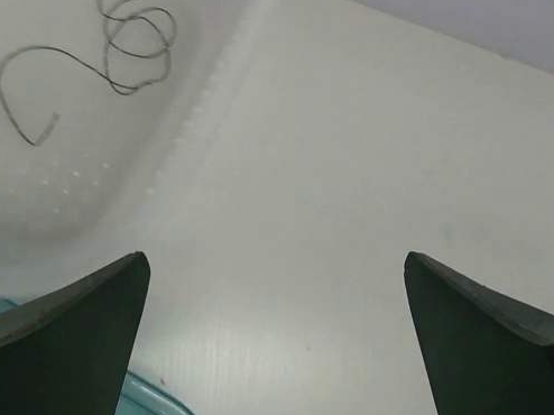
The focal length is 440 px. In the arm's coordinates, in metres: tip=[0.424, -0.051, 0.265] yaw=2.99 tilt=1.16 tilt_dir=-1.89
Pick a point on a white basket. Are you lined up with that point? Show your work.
White basket: at (19, 218)
Going straight down, the gripper lands at: (174, 296)
Error right in the picture ≈ -0.125 m
Error up in the picture ≈ 0.058 m
Picture right, in the arm's axes = (cos(yaw), sin(yaw)) = (cos(2.99), sin(2.99)) = (-0.989, 0.151)
Picture up, in the arm's axes = (-sin(yaw), cos(yaw)) = (-0.151, -0.989)
Move = error right * picture right + error up * picture up = -0.125 * (-0.989, 0.151) + 0.058 * (-0.151, -0.989) = (0.115, -0.076) m
Goal = tip + move = (0.424, -0.051) + (0.115, -0.076) = (0.539, -0.127) m
Length of the move = sqrt(0.115^2 + (-0.076)^2) = 0.138 m
Lined up (within 0.02 m)? 0.138 >= 0.02, so no
